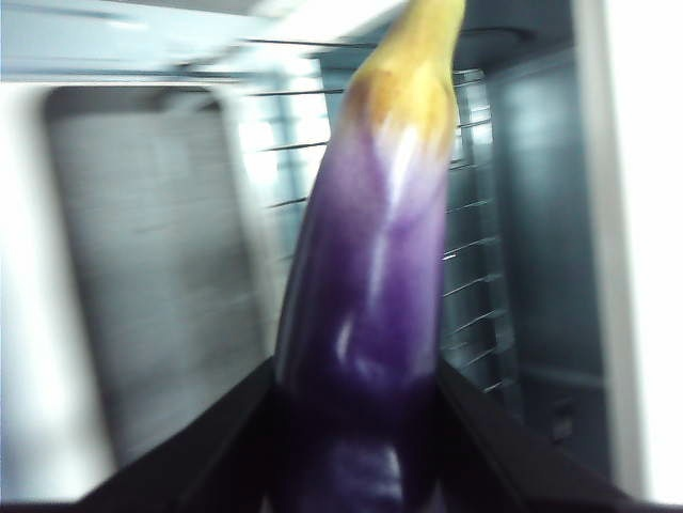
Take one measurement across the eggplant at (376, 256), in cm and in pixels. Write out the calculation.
Actual size ≈ 2.8 cm
Edge pixels: (296, 251), (442, 261)
Size in pixels = √((442 - 296)² + (261 - 251)²) = 146 px
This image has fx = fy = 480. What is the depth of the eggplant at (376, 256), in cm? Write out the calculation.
Distance = focal length × actual size / size in pixels = 480 × 2.8 / 146 = 9.2 cm
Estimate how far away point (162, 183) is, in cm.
24.4
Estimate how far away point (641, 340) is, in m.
0.150
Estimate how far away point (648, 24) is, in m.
0.143
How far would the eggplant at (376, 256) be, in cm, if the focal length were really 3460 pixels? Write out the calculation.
Distance = focal length × actual size / size in pixels = 3460 × 2.8 / 146 = 66.4 cm
